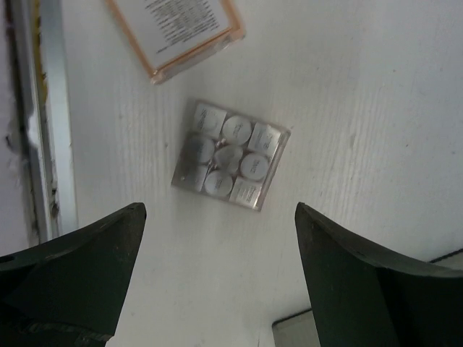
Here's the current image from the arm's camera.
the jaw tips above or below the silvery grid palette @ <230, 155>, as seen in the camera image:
Below
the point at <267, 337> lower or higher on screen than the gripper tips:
Lower
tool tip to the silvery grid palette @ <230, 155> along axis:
6.1 centimetres
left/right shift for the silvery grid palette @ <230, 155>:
Right: 0.5 centimetres
